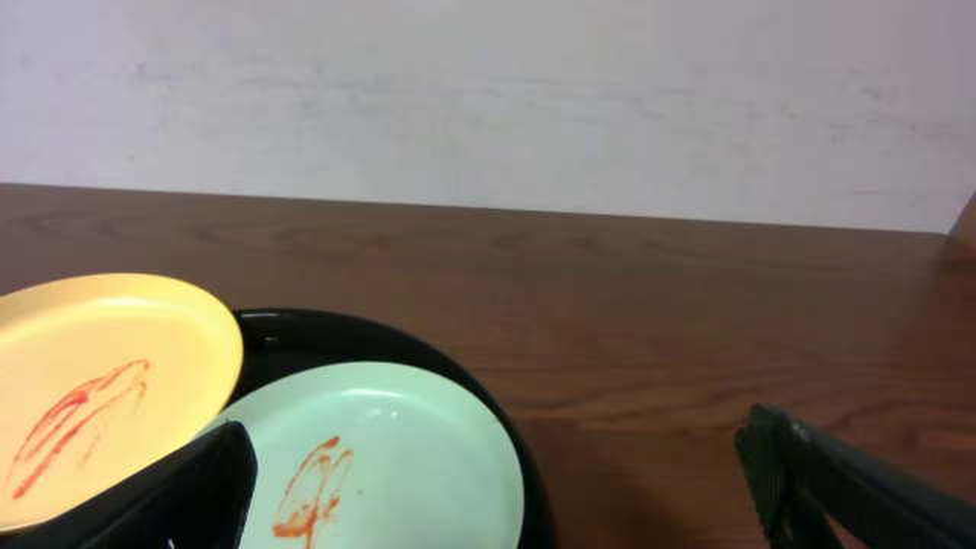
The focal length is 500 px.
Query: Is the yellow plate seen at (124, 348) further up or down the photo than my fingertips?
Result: up
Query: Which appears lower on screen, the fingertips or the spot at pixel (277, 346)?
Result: the fingertips
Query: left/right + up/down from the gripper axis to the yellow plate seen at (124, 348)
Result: left by 239mm and down by 109mm
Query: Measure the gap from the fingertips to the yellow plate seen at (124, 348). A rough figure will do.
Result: 330mm
